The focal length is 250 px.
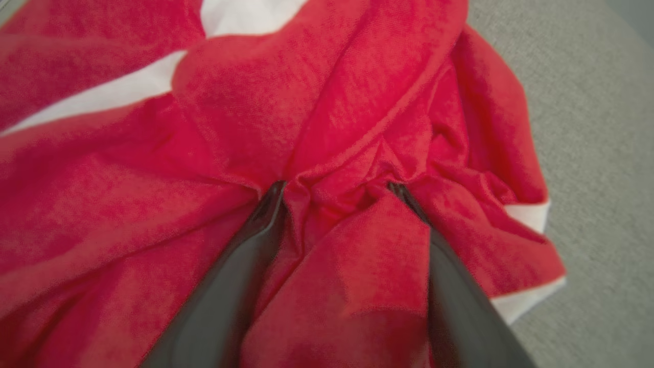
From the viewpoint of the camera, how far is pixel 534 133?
8.9 centimetres

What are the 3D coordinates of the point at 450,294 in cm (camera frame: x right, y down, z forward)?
(3.1, 3.0, 6.1)

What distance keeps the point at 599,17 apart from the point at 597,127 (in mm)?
57

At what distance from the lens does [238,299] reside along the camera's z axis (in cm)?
6.2

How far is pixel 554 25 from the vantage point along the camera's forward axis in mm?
98

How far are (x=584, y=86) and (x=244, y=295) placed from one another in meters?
0.143

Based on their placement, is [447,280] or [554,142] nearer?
[447,280]

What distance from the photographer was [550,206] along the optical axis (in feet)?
0.273

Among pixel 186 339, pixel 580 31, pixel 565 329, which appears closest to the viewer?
pixel 186 339

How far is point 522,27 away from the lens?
95 millimetres

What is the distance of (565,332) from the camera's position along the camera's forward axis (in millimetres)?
76

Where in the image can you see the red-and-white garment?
(327, 102)

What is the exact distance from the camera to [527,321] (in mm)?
76

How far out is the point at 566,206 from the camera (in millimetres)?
84

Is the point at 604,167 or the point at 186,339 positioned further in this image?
the point at 604,167

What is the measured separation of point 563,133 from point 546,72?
0.025 meters

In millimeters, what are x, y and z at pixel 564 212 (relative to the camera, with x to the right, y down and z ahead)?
(82, 13, 83)
